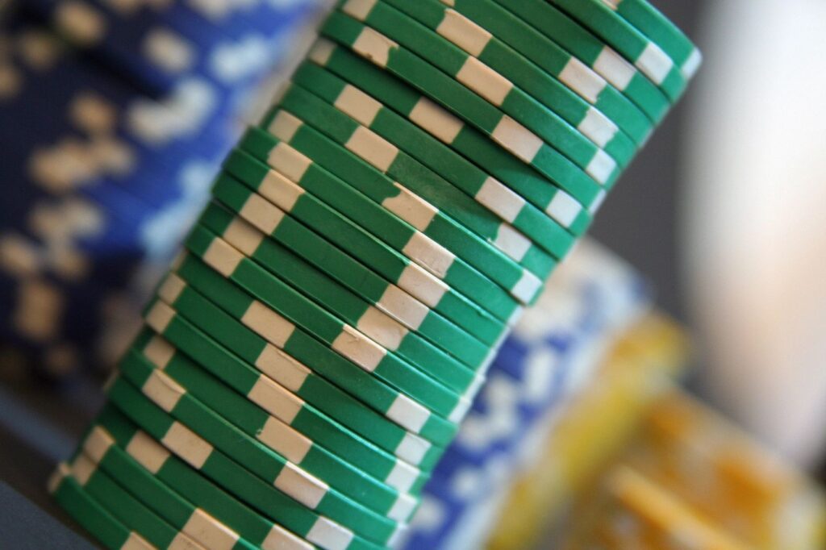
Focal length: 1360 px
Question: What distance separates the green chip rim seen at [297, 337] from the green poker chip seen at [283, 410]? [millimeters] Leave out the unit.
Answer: 9

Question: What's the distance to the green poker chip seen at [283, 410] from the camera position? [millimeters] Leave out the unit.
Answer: 165

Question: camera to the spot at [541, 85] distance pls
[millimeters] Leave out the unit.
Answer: 164

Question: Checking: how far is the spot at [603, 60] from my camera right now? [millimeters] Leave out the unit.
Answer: 166

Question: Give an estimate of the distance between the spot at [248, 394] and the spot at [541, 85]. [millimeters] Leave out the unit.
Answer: 52

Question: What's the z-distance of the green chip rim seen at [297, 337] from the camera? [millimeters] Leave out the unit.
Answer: 165

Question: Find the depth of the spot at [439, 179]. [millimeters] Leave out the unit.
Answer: 165

